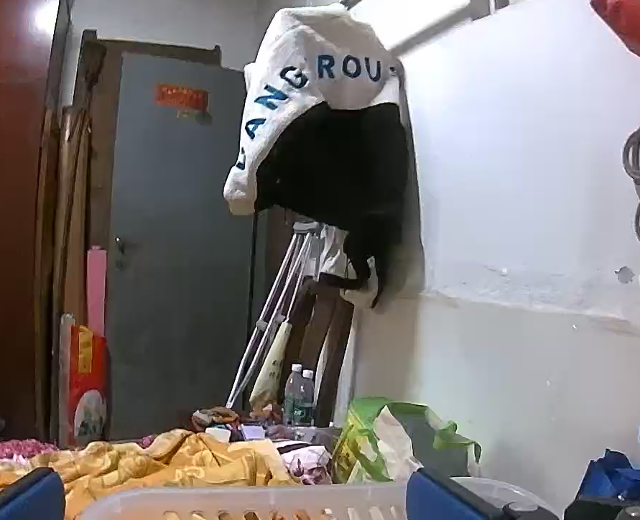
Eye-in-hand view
| the point at [205, 168] depth from viewpoint | 2.62m |
| closer one (the point at [17, 350], the point at [252, 187]) | the point at [252, 187] |
| farther from camera (the point at [497, 353] vs the point at [299, 64]) | the point at [299, 64] |
| the point at [269, 42] camera depth | 1.31m |
| line length the point at [269, 42] to the point at [252, 187] | 0.40m |
| viewer distance to the point at [420, 278] | 1.37m |
| 3D distance between the point at [497, 353] and the point at [420, 278] | 0.35m |
